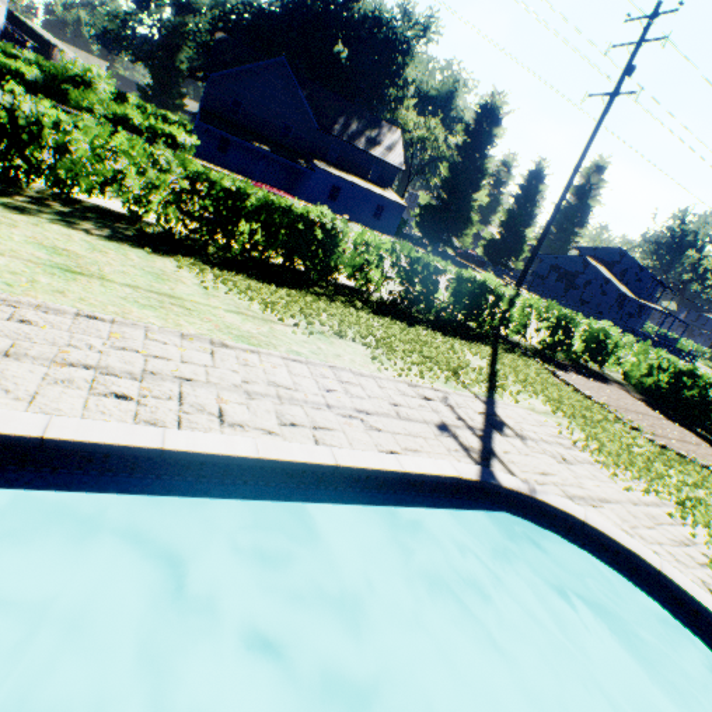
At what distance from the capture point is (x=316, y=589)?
5583 millimetres

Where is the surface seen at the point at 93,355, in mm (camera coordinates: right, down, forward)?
(-2747, -32, 4960)

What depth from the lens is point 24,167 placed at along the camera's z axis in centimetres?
881

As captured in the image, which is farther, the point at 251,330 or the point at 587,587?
the point at 251,330

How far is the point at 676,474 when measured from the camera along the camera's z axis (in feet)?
29.4

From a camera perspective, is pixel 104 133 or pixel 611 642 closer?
pixel 611 642

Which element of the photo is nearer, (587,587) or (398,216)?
(587,587)

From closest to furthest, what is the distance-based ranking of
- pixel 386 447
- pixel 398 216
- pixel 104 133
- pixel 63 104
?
pixel 386 447
pixel 104 133
pixel 63 104
pixel 398 216

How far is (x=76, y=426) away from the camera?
3.86 meters

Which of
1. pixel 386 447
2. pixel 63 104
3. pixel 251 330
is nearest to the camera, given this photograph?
pixel 386 447

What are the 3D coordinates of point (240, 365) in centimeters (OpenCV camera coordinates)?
(-150, 9, 604)

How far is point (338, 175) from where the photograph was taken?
4119 cm

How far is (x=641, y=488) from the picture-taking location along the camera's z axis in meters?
7.57

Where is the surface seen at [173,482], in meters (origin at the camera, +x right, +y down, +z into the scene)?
(-1.62, 1.11, 4.26)

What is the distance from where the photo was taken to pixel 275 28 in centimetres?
5014

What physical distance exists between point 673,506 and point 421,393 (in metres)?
4.62

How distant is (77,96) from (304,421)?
2473 centimetres

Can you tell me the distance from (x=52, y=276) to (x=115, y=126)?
835 inches

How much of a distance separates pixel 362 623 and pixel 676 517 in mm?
5077

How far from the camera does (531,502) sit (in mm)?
5856

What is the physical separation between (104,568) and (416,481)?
316 centimetres

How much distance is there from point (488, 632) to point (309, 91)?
4976 centimetres

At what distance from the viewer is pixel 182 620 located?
507cm
